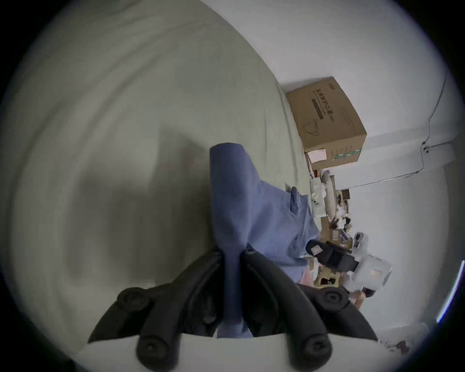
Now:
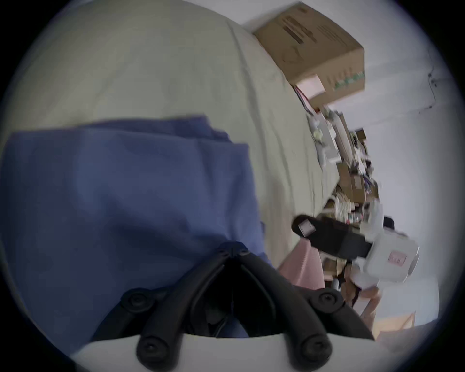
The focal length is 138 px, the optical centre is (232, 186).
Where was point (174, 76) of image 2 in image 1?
[280, 163]
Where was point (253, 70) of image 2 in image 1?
[294, 150]
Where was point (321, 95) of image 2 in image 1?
[322, 162]
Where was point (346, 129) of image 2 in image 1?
[334, 189]
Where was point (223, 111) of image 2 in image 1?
[290, 187]
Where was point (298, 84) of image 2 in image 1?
[309, 152]
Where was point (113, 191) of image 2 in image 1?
[277, 221]
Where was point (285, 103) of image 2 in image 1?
[303, 174]
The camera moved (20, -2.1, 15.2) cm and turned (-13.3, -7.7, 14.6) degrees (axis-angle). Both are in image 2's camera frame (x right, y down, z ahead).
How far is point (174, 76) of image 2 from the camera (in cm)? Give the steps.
Same point in image 1: (280, 163)
Lens distortion: too large to triangulate
Estimated depth ≈ 12.5 cm
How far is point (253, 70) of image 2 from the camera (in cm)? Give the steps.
Same point in image 1: (294, 150)
Lens distortion: too large to triangulate
Estimated depth ≈ 27.0 cm
